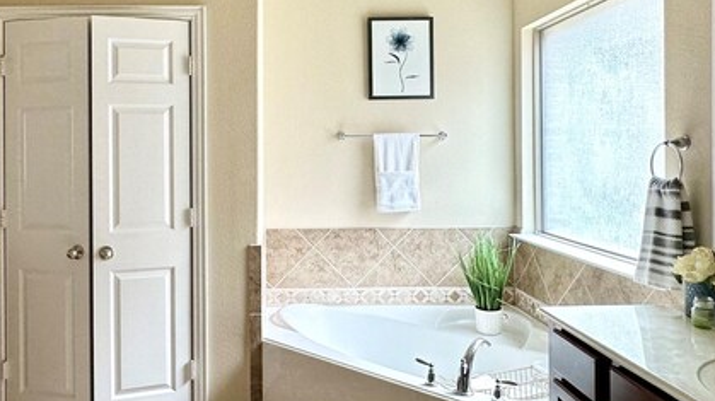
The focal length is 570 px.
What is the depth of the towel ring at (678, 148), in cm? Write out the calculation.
Edges: (679, 136), (679, 180)
True size ≈ 15.0 cm
Apparent size = 180 − 136 = 44 px
Distance = focal length × true size / apparent size = 570 × 15.0 / 44 = 194.3 cm
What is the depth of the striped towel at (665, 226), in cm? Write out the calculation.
Edges: (677, 177), (662, 288)
True size ≈ 36.4 cm
Apparent size = √((677 − 662)² + (288 − 177)²) = 112 px
Distance = focal length × true size / apparent size = 570 × 36.4 / 112 = 185.2 cm
